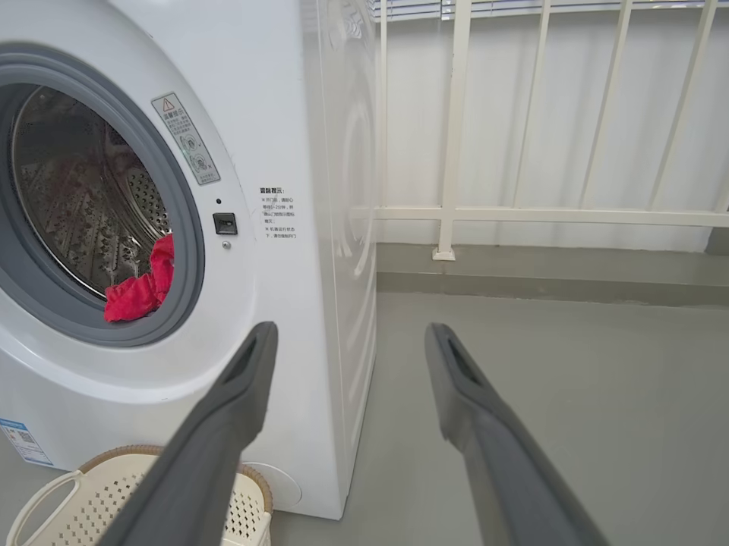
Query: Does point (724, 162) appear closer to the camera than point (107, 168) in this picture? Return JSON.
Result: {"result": false}
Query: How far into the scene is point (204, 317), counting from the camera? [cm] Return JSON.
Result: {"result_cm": 40}
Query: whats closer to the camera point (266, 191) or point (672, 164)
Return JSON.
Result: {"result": "point (266, 191)"}
